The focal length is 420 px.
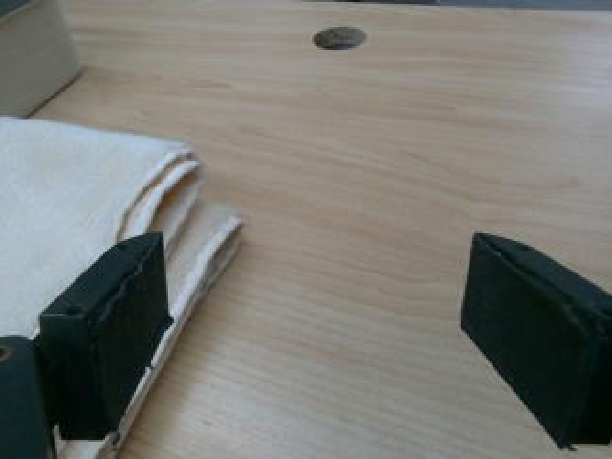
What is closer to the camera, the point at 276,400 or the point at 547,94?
the point at 276,400

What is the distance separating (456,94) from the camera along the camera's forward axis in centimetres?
30.8

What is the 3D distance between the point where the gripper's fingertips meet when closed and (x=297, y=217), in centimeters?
12.4

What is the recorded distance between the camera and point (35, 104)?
0.335 m

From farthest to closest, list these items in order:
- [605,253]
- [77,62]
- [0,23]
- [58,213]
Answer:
1. [77,62]
2. [0,23]
3. [605,253]
4. [58,213]

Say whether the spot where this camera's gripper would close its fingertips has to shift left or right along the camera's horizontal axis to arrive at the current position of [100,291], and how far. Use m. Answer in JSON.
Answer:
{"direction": "left", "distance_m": 0.036}

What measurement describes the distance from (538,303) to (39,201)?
0.668 ft

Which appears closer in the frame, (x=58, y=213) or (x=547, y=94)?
(x=58, y=213)

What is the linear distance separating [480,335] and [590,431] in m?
0.025

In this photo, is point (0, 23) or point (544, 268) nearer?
point (544, 268)

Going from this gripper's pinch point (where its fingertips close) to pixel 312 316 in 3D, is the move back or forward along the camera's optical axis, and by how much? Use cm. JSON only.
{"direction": "forward", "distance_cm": 8.0}

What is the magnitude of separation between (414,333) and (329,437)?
57 mm

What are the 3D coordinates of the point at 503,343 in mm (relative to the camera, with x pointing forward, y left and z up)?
(84, -39, -22)

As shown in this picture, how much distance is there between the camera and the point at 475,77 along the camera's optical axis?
12.68 inches

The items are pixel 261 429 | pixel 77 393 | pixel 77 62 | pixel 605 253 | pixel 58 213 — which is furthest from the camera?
pixel 77 62

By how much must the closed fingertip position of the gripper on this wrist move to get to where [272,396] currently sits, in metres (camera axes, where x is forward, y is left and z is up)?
(0.056, 0.015, -0.062)

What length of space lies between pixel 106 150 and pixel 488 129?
233 mm

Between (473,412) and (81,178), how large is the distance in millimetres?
197

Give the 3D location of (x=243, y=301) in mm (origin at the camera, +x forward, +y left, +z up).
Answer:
(200, 30, -35)

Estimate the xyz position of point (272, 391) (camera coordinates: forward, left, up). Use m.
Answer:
(0.170, 0.014, -0.066)

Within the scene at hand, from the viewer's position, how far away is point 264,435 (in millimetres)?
158

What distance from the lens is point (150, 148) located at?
0.190 metres

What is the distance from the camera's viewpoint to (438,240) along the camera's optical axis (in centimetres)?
21.9

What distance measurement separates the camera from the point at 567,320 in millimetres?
69

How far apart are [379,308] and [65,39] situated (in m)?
0.352

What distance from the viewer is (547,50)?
34.2 centimetres

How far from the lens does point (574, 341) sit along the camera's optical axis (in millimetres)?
67
